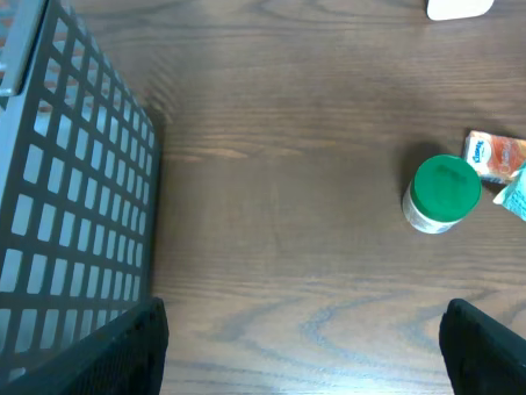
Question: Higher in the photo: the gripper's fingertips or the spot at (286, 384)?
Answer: the gripper's fingertips

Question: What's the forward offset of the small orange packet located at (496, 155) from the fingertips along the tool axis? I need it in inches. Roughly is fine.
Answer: 14

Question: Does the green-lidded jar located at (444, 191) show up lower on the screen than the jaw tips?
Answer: no

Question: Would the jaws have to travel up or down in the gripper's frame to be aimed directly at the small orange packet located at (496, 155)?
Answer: down

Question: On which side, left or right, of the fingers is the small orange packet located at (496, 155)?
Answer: right

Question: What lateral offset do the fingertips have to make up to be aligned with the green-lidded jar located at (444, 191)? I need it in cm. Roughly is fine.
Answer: right by 14

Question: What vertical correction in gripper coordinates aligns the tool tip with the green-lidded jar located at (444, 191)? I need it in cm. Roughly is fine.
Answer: down by 9

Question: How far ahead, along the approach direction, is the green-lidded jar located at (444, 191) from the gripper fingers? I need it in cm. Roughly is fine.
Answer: 26

